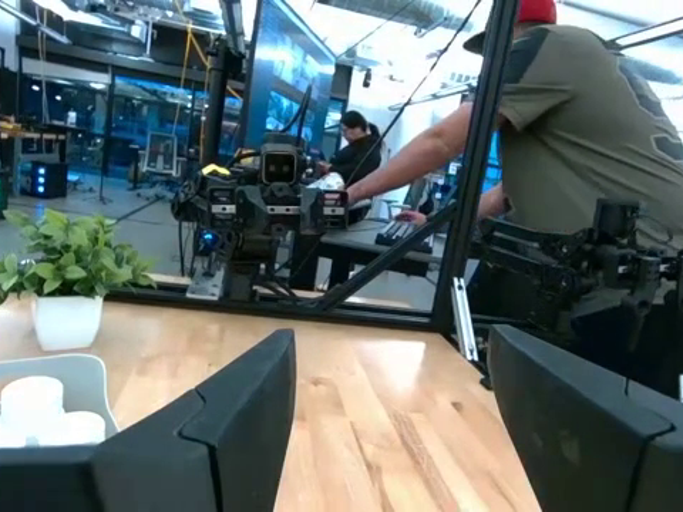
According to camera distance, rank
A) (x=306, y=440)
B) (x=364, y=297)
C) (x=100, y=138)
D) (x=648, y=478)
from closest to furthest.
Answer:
(x=648, y=478) → (x=306, y=440) → (x=364, y=297) → (x=100, y=138)

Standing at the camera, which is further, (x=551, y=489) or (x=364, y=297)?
(x=364, y=297)

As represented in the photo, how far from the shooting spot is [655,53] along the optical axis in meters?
3.984

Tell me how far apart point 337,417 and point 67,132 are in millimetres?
4627

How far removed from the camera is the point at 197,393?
0.241 ft

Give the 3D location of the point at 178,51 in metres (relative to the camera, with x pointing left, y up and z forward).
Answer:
(1.506, 1.888, 4.271)

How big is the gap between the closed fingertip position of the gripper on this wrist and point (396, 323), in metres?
0.695

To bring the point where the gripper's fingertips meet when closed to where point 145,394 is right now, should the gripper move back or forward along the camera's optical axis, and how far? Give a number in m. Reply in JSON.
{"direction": "forward", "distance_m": 0.354}

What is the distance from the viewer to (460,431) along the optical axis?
494 mm

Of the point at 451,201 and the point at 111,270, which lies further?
the point at 451,201

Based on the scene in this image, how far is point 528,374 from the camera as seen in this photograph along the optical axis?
0.085m

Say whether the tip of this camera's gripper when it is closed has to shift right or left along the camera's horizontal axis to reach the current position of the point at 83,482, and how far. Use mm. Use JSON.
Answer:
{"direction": "left", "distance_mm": 32}

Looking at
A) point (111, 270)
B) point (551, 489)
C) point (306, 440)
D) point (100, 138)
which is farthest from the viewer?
point (100, 138)

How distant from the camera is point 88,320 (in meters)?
0.520

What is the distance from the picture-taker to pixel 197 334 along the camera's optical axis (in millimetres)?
625

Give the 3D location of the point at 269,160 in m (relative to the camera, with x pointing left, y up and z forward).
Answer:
(0.094, 0.126, 0.609)

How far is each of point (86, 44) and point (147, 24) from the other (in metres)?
0.563

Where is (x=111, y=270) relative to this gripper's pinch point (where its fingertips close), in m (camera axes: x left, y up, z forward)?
(0.259, 0.004, 0.389)

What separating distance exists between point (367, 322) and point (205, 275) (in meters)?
0.297

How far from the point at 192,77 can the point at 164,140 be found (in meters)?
0.641

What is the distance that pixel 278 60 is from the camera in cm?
126.1

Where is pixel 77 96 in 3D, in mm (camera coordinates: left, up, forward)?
(2374, 1440, 4150)

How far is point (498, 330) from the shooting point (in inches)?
3.99

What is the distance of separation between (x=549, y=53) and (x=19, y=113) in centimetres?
447.6

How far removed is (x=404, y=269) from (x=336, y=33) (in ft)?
11.949

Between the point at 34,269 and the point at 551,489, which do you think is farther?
the point at 34,269

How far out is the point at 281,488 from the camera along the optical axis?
0.364 metres
